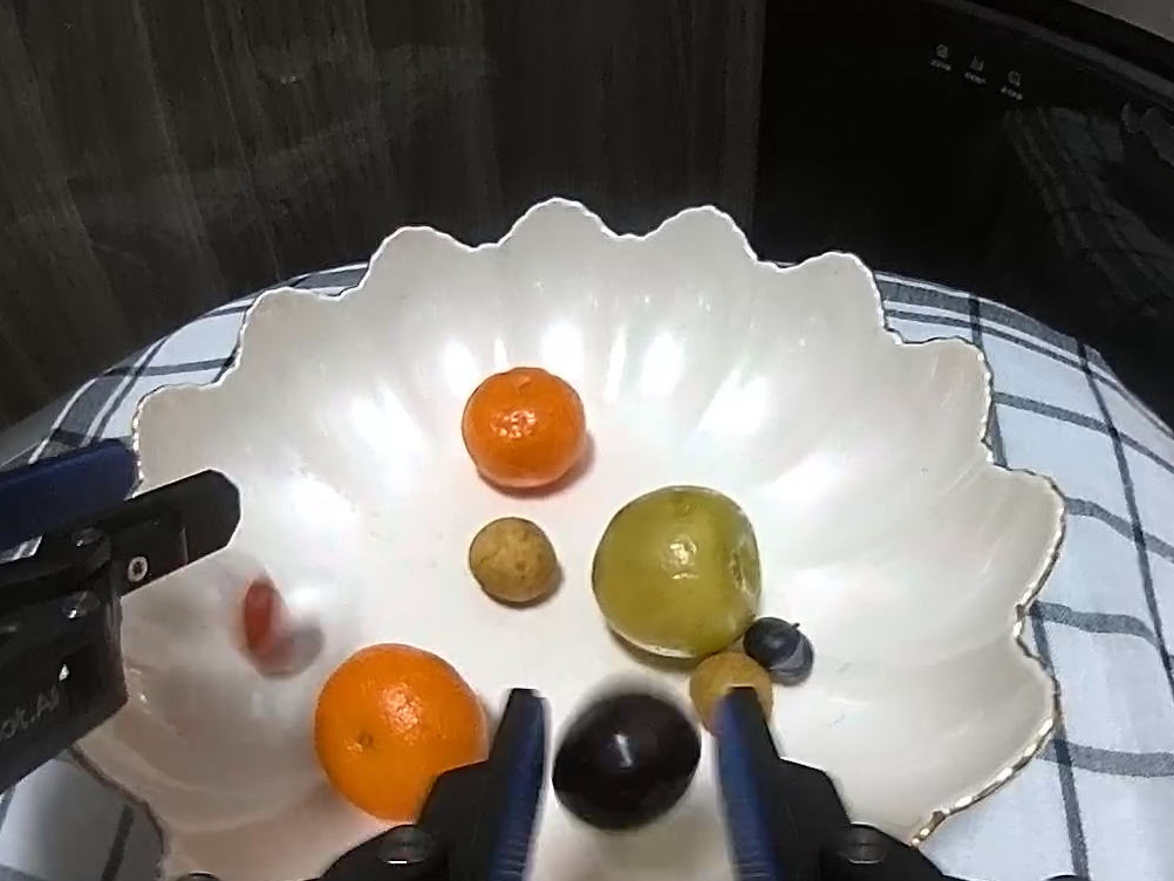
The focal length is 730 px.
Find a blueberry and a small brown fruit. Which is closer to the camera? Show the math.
Blueberry: pixel (777, 648), depth ≈ 19.3 cm
Small brown fruit: pixel (513, 560), depth ≈ 21.5 cm
Depths: 19.3 < 21.5
Closer to the camera: blueberry
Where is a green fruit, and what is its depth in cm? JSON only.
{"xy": [677, 572], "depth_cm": 18.6}
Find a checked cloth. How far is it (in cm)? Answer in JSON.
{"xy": [1134, 552], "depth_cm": 22.9}
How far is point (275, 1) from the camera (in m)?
0.32
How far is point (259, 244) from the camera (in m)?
0.43
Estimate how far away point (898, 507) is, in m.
0.22
